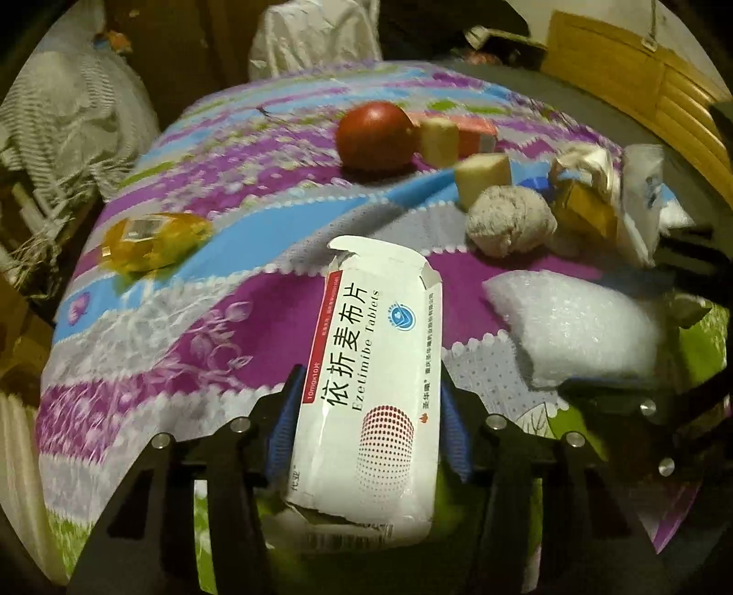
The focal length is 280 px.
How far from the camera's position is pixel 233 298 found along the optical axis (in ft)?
0.435

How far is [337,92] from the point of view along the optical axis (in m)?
0.477

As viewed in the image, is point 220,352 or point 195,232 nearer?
point 220,352

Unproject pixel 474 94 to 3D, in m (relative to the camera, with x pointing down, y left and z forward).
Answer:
(-0.470, -0.235, 0.470)

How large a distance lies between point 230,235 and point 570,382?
0.781 feet

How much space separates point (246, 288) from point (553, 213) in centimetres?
19.8

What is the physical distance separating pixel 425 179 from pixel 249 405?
8.16 inches

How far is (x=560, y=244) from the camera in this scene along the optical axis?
167mm

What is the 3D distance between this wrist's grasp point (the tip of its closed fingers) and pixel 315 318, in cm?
4.0

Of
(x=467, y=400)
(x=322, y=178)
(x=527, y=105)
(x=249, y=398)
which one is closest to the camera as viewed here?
(x=467, y=400)

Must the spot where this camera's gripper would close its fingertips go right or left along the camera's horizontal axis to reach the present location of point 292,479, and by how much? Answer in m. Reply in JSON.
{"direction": "left", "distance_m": 0.025}

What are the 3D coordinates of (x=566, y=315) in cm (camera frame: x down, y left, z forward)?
(0.6, -9.5, 11.2)

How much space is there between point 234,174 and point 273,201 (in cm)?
10.0

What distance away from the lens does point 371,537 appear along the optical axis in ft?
0.221

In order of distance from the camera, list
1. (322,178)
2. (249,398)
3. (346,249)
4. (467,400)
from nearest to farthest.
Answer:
1. (467,400)
2. (249,398)
3. (346,249)
4. (322,178)

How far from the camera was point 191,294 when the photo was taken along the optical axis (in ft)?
0.515

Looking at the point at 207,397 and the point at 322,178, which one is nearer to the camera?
the point at 207,397

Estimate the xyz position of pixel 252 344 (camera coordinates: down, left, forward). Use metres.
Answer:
(0.020, 0.058, 0.130)

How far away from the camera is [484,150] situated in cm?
26.3

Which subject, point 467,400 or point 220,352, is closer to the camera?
point 467,400

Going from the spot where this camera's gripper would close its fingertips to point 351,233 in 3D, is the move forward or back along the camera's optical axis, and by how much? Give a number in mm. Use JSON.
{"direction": "forward", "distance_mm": 42}

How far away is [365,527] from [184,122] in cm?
86.3

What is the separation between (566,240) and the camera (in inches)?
6.51

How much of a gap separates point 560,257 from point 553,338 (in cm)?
9.1

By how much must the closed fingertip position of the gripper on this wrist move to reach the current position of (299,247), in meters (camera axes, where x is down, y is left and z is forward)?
(-0.067, 0.040, 0.024)

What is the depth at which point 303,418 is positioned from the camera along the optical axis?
89 millimetres

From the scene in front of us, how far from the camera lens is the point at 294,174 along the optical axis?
9.76 inches
